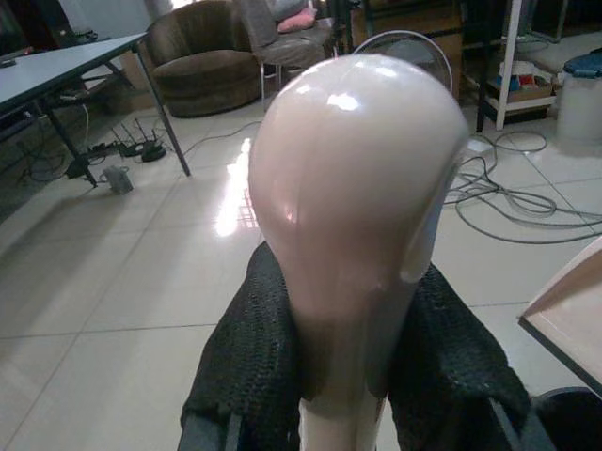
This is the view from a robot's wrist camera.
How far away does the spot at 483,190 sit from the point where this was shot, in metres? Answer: Roughly 1.311 m from the viewpoint.
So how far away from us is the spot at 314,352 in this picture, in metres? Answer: Approximately 0.067 m.
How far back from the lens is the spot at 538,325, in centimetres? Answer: Estimated at 52.1 cm.
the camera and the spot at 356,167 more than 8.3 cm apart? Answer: Nope
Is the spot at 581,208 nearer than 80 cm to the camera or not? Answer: Nope
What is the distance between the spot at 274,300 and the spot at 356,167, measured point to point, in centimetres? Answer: 2.7 cm
